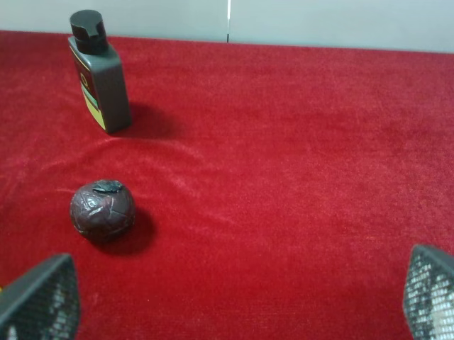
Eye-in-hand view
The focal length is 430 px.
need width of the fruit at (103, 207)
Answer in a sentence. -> From the image, the width of the fruit at (103, 207) is estimated at 56 mm.
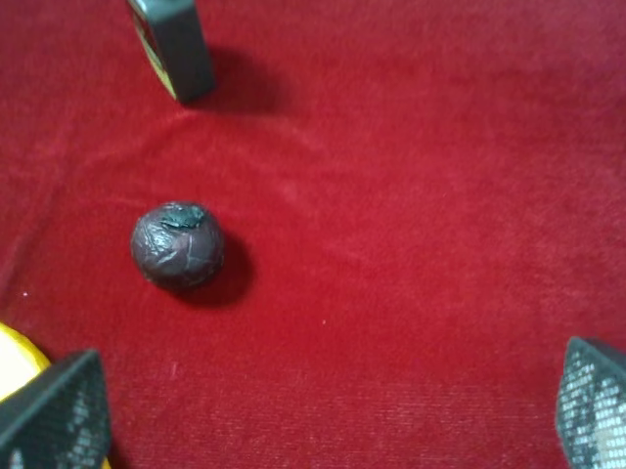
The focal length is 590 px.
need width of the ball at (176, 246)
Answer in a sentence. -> From the image, the width of the ball at (176, 246) is estimated at 57 mm.
